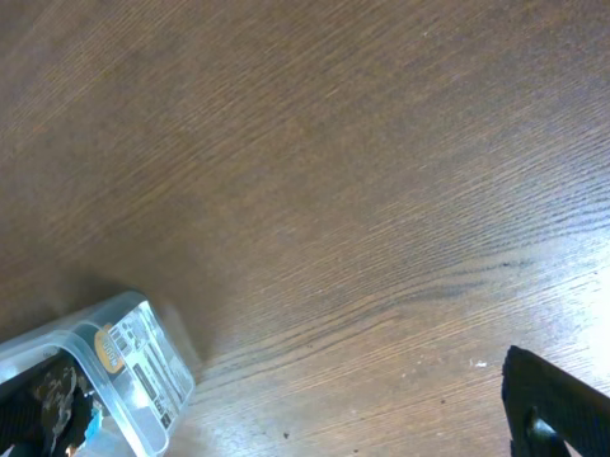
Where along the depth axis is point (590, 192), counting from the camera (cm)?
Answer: 27.5
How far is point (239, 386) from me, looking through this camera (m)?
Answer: 0.362
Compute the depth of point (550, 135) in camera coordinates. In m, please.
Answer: 0.269
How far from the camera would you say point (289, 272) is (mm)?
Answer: 323
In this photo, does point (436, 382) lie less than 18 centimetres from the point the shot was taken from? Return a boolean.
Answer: false
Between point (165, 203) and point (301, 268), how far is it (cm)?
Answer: 12.0
